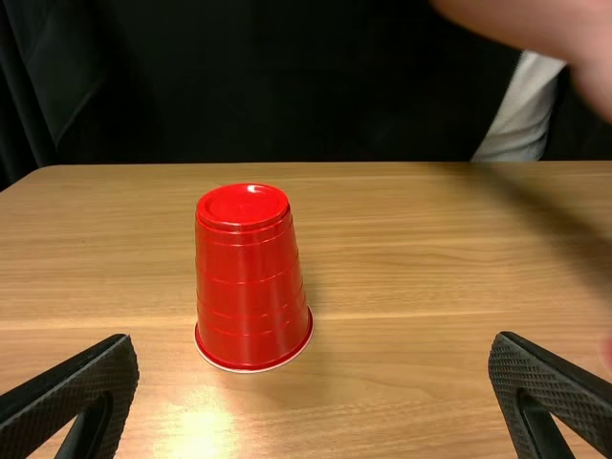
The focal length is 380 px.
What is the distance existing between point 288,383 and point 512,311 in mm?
204

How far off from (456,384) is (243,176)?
0.416 meters

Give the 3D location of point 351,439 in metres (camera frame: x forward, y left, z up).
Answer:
(0.227, -0.026, -0.129)

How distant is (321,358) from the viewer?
279 millimetres

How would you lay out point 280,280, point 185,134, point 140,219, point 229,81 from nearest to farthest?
point 280,280, point 140,219, point 229,81, point 185,134

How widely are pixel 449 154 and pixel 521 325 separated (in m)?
0.417

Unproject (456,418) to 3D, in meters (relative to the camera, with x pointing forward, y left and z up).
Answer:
(0.239, -0.095, -0.123)

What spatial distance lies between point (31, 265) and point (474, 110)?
2.145 feet

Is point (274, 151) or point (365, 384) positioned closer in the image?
point (365, 384)

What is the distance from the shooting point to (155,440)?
225 millimetres

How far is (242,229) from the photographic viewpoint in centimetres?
23.0

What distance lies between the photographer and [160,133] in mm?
661

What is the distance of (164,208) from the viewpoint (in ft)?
1.564

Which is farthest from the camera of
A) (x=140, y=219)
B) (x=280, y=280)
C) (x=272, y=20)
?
(x=272, y=20)

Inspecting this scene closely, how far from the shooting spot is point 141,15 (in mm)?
573

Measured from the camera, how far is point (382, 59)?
58.8 cm

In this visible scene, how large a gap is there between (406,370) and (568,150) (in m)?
0.626

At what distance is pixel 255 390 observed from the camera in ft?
0.839

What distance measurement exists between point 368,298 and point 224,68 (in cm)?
46.4

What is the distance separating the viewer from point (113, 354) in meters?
0.073

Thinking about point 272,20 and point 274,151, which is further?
point 274,151

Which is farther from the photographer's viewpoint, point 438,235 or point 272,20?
point 272,20

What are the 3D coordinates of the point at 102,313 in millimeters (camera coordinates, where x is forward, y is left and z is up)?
(317, 176, -73)
